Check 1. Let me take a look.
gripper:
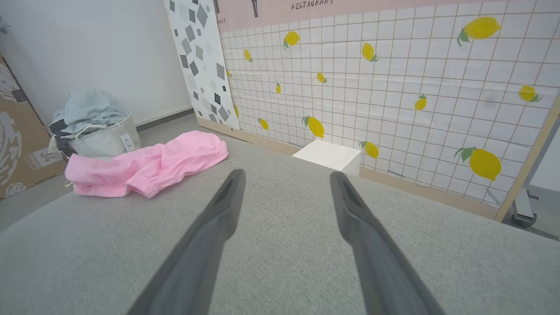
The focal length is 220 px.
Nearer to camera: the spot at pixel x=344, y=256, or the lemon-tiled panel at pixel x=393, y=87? The spot at pixel x=344, y=256
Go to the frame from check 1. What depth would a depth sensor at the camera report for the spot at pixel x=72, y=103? 119.2 cm
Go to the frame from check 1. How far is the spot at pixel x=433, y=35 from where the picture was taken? 56.3 cm
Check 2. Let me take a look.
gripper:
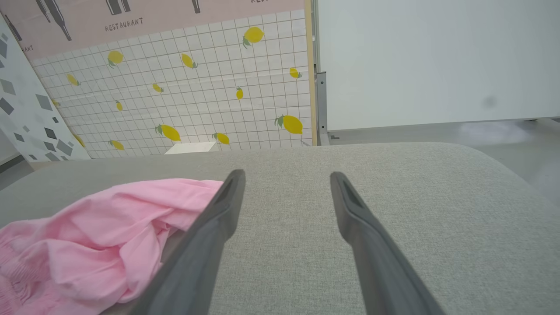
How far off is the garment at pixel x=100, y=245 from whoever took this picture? 20.5 cm
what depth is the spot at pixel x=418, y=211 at 25.8 cm
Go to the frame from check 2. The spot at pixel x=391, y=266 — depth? 6.3 cm
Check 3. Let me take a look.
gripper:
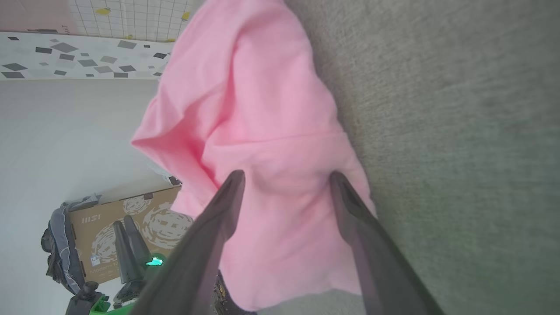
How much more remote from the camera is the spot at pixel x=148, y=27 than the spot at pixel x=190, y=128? 86.9 cm
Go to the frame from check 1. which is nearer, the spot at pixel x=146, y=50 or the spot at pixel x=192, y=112 The spot at pixel x=146, y=50
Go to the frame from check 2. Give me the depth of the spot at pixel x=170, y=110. 96.2 cm
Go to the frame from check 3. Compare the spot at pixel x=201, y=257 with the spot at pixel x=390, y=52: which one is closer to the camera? The spot at pixel x=201, y=257
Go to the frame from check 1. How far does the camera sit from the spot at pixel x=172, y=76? 196.6 cm
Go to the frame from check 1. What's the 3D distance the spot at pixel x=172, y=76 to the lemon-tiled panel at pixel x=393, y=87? 193.3 cm
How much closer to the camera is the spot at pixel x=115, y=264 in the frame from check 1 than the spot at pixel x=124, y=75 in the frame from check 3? 114.9 cm
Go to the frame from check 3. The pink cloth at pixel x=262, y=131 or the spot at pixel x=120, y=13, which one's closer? The pink cloth at pixel x=262, y=131
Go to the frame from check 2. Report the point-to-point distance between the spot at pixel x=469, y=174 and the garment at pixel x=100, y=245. 46.9 cm
